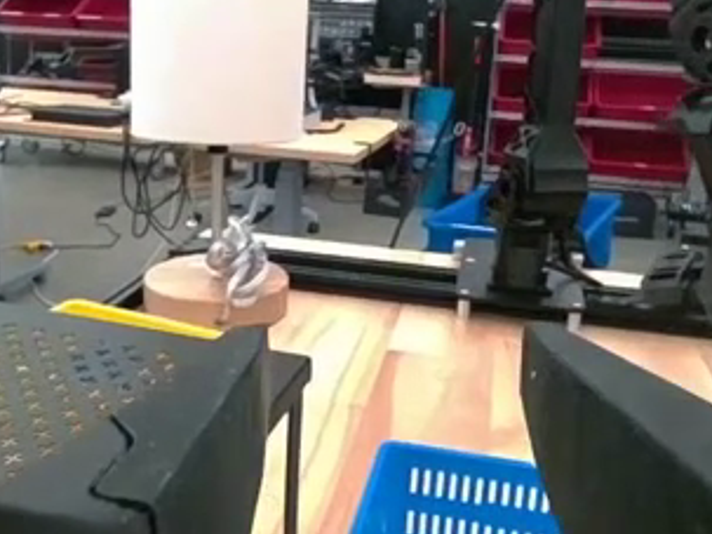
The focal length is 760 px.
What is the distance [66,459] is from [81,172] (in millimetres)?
4753

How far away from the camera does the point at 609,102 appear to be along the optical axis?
3840 mm

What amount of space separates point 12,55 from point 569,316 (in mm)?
4555

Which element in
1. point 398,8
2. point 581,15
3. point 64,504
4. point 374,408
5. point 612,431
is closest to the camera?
point 64,504

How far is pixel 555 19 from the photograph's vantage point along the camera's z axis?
682 mm

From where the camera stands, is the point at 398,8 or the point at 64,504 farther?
the point at 398,8

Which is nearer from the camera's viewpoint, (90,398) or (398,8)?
(90,398)

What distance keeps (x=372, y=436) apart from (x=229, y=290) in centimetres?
21.2

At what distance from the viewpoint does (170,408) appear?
0.254ft

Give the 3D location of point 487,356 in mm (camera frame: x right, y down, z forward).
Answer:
(114, 77, 676)

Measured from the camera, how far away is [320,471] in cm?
49.7

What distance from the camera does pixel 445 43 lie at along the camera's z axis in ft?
12.371

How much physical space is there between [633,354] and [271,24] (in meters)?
0.432

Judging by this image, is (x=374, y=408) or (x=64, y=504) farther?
(x=374, y=408)

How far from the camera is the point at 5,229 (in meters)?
3.463

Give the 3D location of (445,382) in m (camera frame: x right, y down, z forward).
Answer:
(0.072, 0.093, 0.627)

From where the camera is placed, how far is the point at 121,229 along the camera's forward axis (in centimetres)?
351.8

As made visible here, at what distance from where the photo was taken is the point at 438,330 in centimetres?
72.8

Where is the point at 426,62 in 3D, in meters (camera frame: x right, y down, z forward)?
(0.341, -1.005, 3.702)

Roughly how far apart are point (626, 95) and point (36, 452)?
13.000ft

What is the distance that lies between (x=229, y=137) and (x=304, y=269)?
219mm

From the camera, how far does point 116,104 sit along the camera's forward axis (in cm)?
233.8

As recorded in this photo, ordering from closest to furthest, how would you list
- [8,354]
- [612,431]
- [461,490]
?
[612,431]
[8,354]
[461,490]
